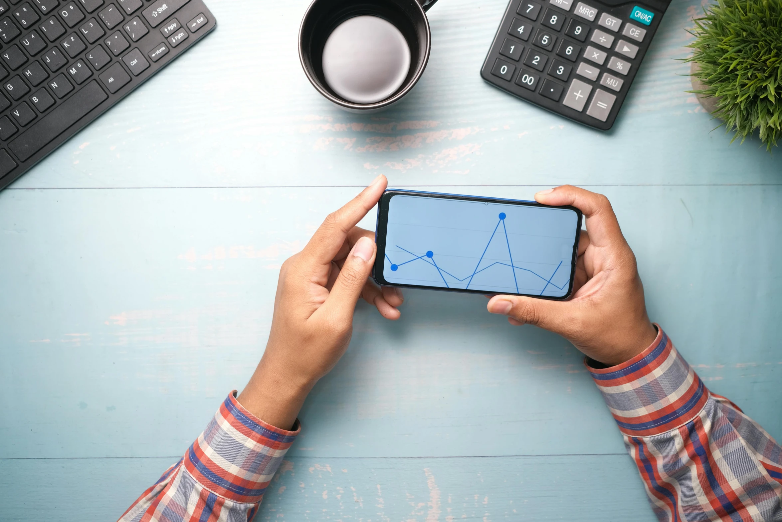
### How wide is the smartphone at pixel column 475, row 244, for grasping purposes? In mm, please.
72 millimetres

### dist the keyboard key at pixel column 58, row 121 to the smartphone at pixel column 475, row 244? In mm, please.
358 millimetres

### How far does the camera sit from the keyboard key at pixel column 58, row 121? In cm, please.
42.6 centimetres

